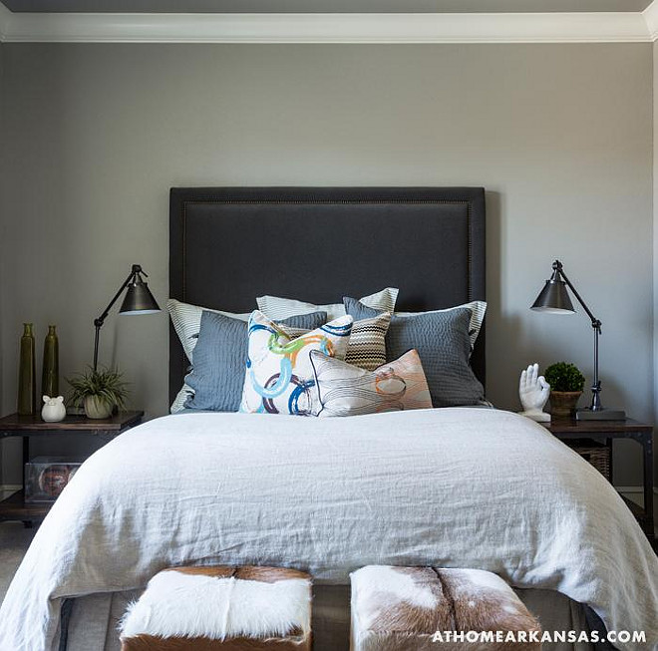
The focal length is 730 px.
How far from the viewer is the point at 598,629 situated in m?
1.82

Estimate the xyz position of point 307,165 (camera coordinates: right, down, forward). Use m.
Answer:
(-0.11, -0.84, 3.82)

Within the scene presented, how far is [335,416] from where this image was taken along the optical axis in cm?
269

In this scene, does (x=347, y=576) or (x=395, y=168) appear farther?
(x=395, y=168)

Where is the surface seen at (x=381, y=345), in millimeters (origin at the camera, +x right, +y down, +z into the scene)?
(226, 86, 3125)

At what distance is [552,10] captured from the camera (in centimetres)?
373

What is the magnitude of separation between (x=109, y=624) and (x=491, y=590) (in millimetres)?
987

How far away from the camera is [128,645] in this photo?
1521mm

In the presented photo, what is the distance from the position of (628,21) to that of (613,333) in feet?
5.34

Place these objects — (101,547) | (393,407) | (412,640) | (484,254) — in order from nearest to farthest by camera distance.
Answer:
(412,640) < (101,547) < (393,407) < (484,254)

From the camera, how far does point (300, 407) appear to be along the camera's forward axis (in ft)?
9.21

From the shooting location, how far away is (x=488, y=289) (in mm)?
3842

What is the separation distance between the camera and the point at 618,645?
5.92 feet

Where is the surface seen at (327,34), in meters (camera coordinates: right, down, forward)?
(-0.01, -1.52, 3.78)

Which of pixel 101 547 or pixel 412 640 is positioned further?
pixel 101 547

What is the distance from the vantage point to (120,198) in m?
3.83

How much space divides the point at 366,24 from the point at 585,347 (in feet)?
6.71

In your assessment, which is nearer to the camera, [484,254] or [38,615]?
[38,615]

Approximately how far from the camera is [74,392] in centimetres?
381

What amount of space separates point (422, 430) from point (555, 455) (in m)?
0.39

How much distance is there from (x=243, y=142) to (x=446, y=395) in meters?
1.72

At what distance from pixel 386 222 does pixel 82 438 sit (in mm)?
1962

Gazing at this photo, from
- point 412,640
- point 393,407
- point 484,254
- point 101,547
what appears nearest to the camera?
point 412,640
